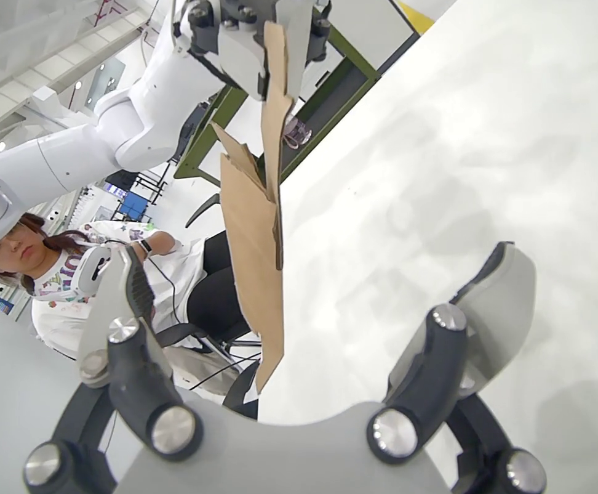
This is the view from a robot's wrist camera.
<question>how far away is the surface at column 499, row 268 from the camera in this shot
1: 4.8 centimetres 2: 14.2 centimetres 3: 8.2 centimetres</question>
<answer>3</answer>
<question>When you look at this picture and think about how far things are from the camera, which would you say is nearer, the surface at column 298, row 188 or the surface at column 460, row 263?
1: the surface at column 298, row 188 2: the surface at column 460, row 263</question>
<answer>2</answer>
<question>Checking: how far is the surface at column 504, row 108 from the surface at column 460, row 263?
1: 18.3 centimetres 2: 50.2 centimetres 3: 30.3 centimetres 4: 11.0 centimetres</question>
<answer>1</answer>
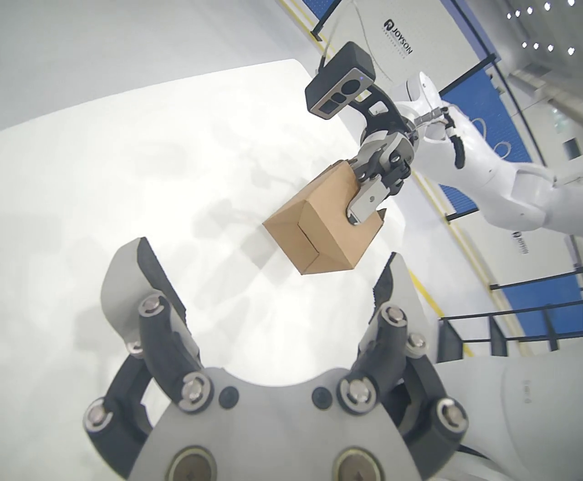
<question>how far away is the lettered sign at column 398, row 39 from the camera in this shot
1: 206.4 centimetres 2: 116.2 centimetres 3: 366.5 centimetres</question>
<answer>1</answer>
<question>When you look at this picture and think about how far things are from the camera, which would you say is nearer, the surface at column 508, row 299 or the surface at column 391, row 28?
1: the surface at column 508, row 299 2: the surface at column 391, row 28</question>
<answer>2</answer>
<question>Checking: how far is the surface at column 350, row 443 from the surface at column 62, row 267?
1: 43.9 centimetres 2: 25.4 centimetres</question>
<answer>2</answer>
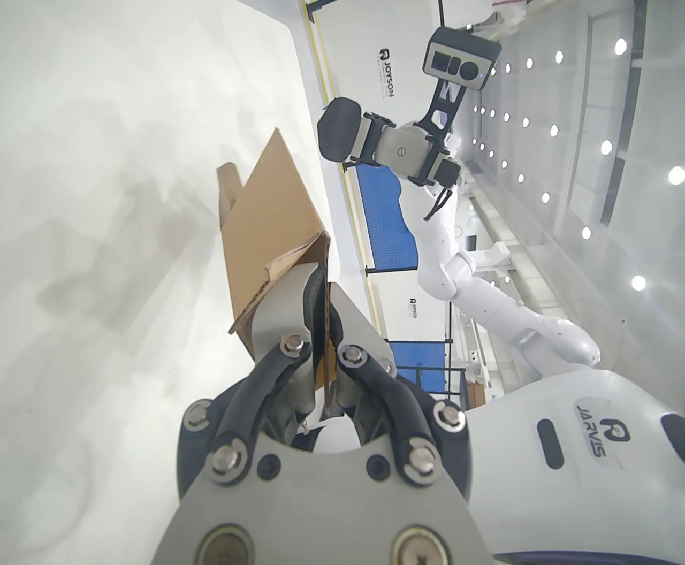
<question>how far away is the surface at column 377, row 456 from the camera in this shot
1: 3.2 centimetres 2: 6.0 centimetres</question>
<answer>2</answer>
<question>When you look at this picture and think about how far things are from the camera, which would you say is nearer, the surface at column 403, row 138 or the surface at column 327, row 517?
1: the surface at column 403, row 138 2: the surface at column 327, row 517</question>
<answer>2</answer>
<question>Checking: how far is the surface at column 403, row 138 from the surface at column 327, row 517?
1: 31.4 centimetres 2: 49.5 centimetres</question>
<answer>1</answer>
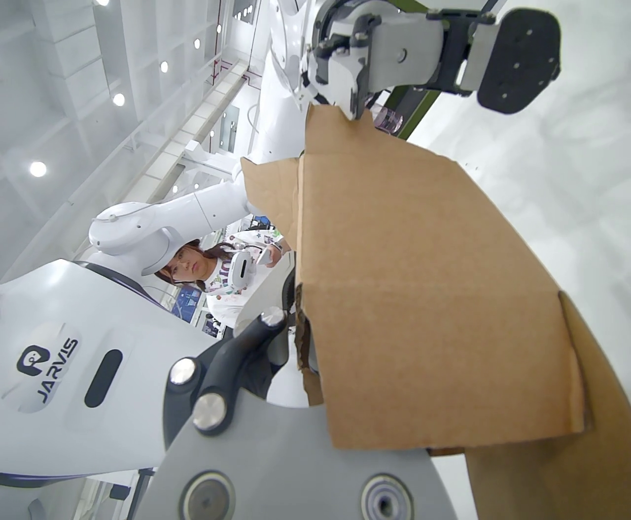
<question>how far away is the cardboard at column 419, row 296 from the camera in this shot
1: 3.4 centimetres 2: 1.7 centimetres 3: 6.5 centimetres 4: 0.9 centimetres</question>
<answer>3</answer>
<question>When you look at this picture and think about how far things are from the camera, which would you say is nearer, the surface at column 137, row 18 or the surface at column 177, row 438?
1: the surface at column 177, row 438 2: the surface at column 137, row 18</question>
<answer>1</answer>
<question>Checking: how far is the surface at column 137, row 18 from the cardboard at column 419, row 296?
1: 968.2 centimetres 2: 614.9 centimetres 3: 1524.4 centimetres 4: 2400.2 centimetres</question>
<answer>2</answer>
